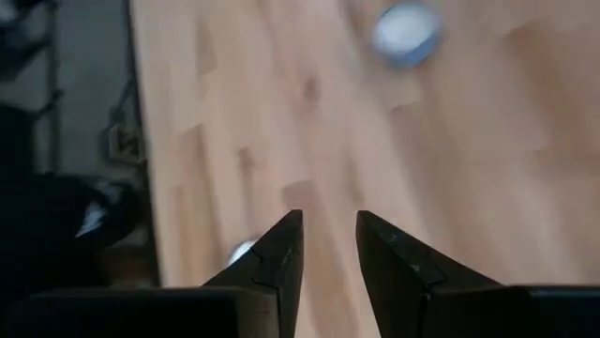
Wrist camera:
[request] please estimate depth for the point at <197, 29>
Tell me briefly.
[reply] It's about 0.446 m away.
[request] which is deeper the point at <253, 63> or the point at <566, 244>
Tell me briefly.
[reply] That's the point at <253, 63>.
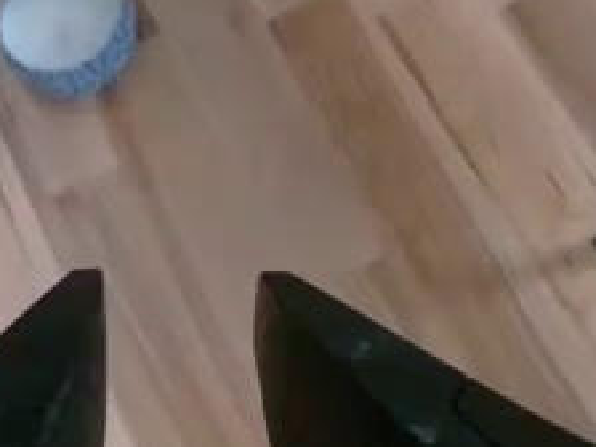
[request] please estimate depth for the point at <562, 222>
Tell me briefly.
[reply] It's about 0.379 m away.
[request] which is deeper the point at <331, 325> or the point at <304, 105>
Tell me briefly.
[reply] That's the point at <304, 105>.
